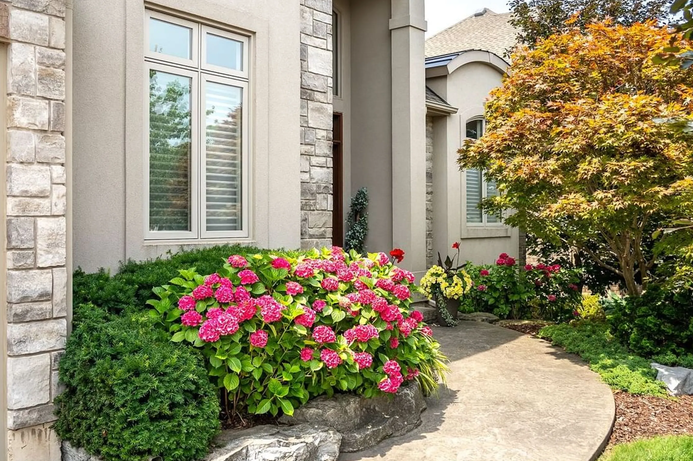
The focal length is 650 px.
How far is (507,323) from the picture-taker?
8.96 meters

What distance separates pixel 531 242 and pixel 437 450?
6145 millimetres

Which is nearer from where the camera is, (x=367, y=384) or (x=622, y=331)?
(x=367, y=384)

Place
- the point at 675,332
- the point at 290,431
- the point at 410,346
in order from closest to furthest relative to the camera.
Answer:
the point at 290,431 → the point at 410,346 → the point at 675,332

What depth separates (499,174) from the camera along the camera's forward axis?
7.37 m

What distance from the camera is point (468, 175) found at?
37.8 ft

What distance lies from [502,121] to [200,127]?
12.2ft

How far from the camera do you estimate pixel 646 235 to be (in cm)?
829

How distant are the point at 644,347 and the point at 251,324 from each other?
4.54m

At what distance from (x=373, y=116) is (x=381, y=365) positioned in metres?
6.02

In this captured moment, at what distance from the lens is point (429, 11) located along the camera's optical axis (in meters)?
17.7

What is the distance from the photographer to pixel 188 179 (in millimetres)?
5743

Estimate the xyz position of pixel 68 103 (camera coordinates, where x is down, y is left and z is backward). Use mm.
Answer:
(-813, 1766, -4187)

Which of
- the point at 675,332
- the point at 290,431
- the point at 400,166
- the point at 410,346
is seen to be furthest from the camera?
the point at 400,166

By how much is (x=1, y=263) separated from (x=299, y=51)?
3716mm

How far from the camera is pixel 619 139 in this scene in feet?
19.8

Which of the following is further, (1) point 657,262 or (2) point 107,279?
(1) point 657,262

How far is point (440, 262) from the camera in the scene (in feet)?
31.9

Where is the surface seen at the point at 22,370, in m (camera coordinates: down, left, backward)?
(0.83, 1.91, -3.94)

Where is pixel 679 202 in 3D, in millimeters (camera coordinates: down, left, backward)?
(-262, -3148, -5949)

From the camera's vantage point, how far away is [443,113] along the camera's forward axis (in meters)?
10.8

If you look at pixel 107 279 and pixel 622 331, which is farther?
pixel 622 331

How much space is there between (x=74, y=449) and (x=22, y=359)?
0.64 metres
